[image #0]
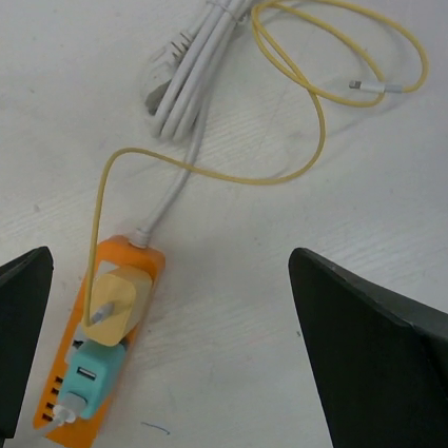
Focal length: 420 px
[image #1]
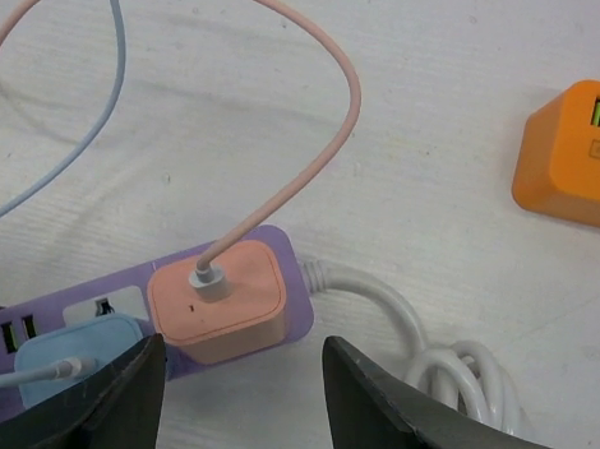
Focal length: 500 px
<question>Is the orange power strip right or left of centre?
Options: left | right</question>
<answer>right</answer>
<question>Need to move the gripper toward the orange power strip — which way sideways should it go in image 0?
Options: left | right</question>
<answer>left</answer>
